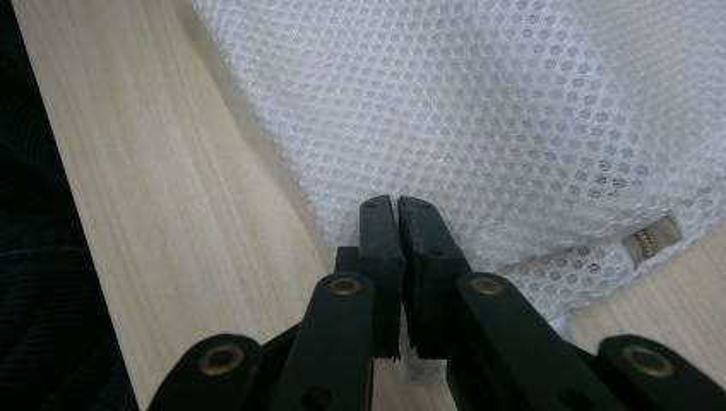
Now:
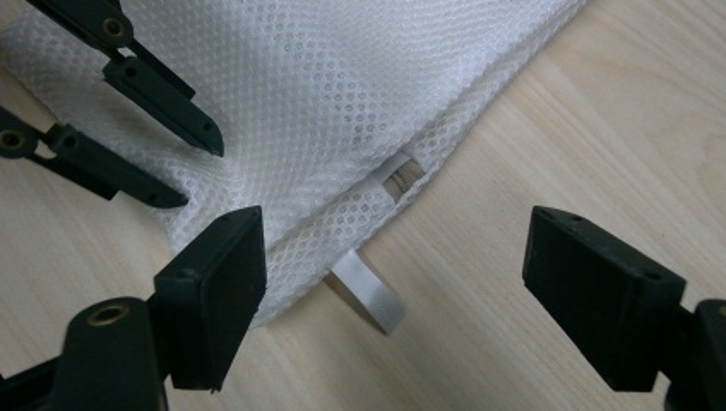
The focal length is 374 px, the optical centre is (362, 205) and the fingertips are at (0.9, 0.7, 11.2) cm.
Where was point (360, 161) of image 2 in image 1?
[617, 214]
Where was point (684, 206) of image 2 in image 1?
out of view
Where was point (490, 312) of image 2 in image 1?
out of view
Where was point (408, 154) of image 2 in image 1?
[667, 212]
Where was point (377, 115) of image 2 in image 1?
[653, 155]
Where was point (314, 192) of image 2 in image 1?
[537, 239]
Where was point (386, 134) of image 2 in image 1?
[661, 184]
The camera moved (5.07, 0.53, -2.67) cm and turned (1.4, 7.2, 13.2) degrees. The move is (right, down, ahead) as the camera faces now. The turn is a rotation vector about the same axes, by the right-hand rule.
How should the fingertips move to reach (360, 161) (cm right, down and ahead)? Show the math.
Same point in image 1: (617, 214)
Lens distortion: small
With the camera's turn undone = (617, 214) rotated by (-1.4, -7.2, -13.2) degrees = (550, 173)
Parallax in x = 550 − 360 = 190 px
Pixels from centre = 550 − 362 = 188 px
Depth = (focal length × move right − pixels from centre × move ahead) ÷ parallax = (374 × 5.07 − 188 × (-2.67)) ÷ 190 = (1896.18 − (-501.96)) ÷ 190 = 2398.14 ÷ 190 = 12.6 cm
Right of the camera = (x − centre x) × depth ÷ focal length = (360 − 362) × 12.6 ÷ 374 = -0.1 cm
Down from the camera = (y − centre y) × depth ÷ focal length = (161 − 205) × 12.6 ÷ 374 = -1.5 cm
Offset = (right, down, depth) − fingertips = (-0.1, -1.5, 12.6) − (0.9, 0.7, 11.2) = (-1.0, -2.2, 1.4) cm
Between the fingers? no
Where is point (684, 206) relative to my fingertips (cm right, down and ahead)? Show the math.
Same point in image 1: out of view, so can't triangulate
Depth by eye ≈ 14.3 cm
Right of the camera ≈ 12.5 cm
Down from the camera ≈ 0.1 cm
Offset = (right, down, depth) − fingertips = (12.5, 0.1, 14.3) − (0.9, 0.7, 11.2) = (11.6, -0.6, 3.1) cm
Between the fingers? no
